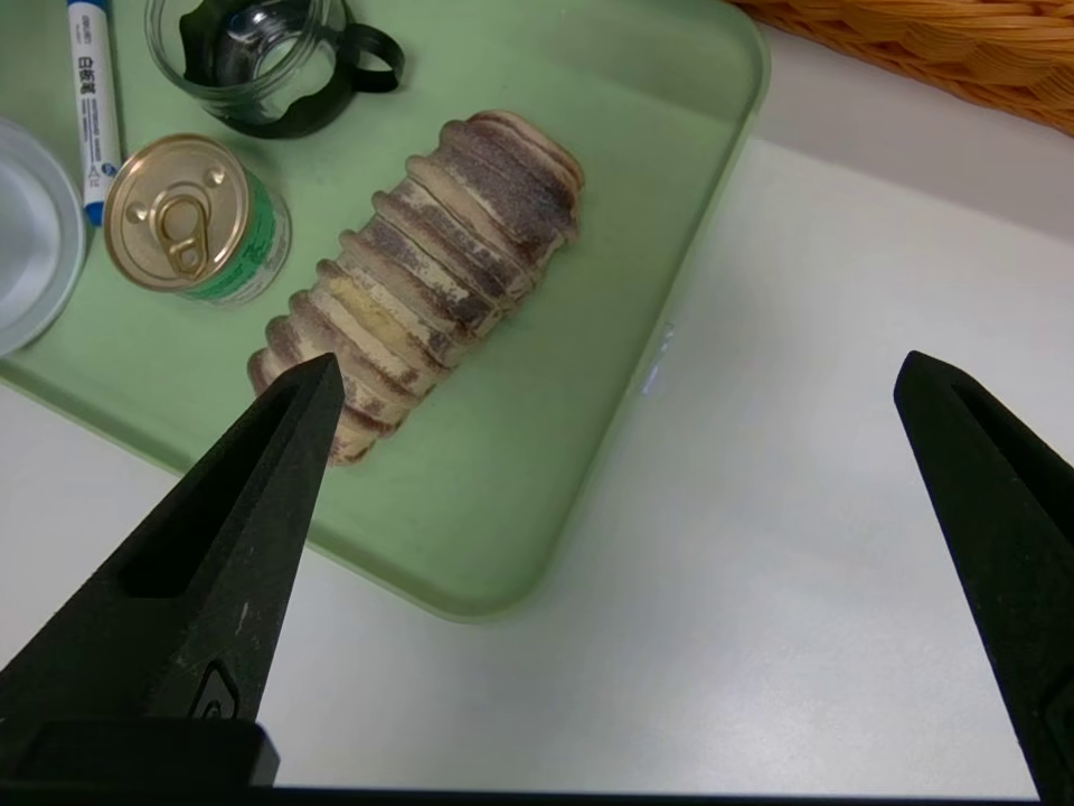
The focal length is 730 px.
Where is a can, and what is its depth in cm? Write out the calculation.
Location: (197, 219)
Edge pixels: (181, 296), (216, 142)
Size in pixels = √((216 - 181)² + (296 - 142)²) = 158 px
Real size ≈ 6.4 cm
Depth = focal length · real size / size in pixels = 730 · 6.4 / 158 = 29.6 cm
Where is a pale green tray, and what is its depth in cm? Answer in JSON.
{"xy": [634, 74], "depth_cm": 30.4}
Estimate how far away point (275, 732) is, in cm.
29.5
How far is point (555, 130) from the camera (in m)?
0.31
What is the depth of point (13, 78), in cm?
35.6
